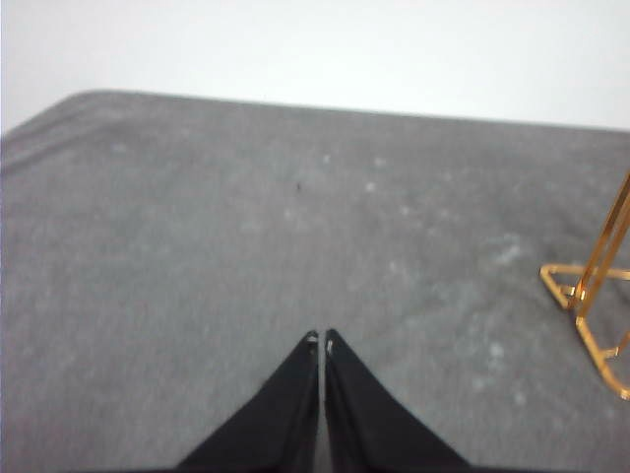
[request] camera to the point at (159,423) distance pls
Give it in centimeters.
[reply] The point at (159,423) appears at a camera distance of 23.4 centimeters.
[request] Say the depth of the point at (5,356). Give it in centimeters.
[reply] The distance between the lens and the point at (5,356) is 26.5 centimeters.
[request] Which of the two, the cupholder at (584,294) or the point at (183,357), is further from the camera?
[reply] Comparing how far the cupholder at (584,294) and the point at (183,357) are from the camera, the farther is the cupholder at (584,294).
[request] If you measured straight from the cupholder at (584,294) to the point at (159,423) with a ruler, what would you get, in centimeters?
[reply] The distance from the cupholder at (584,294) to the point at (159,423) is 29.1 centimeters.
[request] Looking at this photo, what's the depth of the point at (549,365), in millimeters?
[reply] The point at (549,365) appears at a camera distance of 286 millimeters.
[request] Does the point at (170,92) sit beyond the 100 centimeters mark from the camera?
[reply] no
